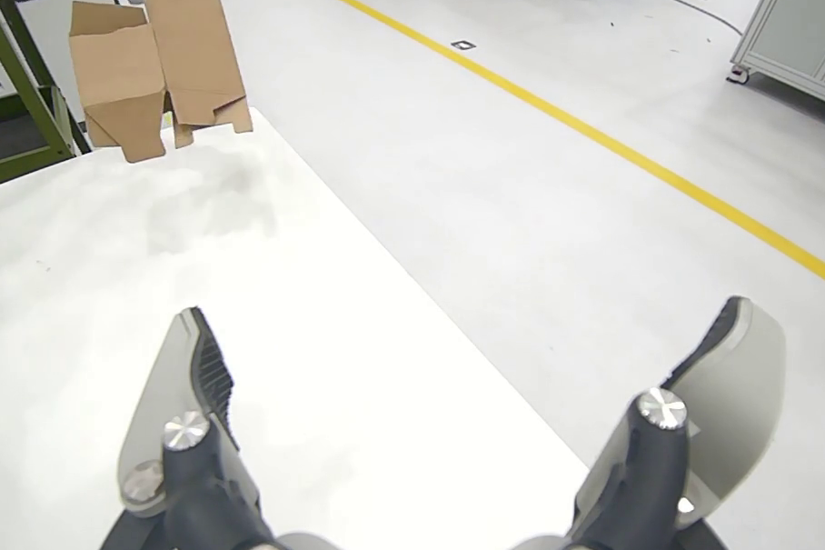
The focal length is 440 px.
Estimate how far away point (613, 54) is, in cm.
258.9
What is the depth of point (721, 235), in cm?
160.5
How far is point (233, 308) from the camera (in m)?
0.468
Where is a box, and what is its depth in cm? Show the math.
Position in the image: (141, 64)
Opposite edges: (77, 82), (230, 40)
Size in the image = √((230 − 77)² + (82 − 40)²) = 159 px
True size ≈ 16.4 cm
Distance from the camera = focal length × true size / size in the image = 440 × 16.4 / 159 = 45.4 cm
